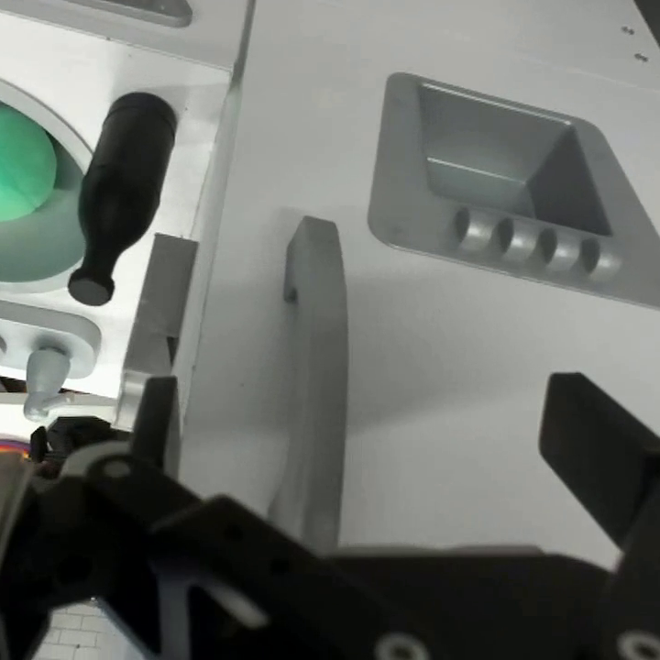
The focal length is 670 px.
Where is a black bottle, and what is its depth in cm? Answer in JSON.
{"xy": [136, 143], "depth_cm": 29.1}
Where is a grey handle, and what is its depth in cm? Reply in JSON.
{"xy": [306, 505], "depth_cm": 16.5}
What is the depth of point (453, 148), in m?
0.36
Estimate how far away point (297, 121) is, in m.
0.29
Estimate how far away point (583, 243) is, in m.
0.28
